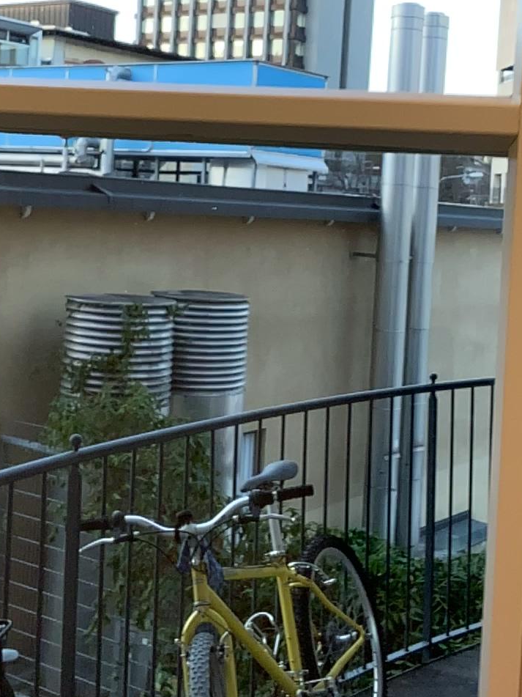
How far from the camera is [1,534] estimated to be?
1.59 m

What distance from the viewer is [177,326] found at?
2155 millimetres

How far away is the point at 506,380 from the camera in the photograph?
63 centimetres

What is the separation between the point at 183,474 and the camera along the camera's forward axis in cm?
228

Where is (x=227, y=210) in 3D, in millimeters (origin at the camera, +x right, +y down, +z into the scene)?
(-68, -279, 2371)

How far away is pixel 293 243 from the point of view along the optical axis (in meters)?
2.84

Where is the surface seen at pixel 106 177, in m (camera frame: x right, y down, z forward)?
(-0.24, -0.26, 1.78)

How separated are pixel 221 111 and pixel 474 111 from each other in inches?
5.4

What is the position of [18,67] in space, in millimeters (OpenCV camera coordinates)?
(-319, -367, 1514)

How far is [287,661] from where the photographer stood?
3.07 m

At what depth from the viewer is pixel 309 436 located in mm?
2952

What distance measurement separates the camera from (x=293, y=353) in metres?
2.90

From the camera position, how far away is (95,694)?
1.94 metres
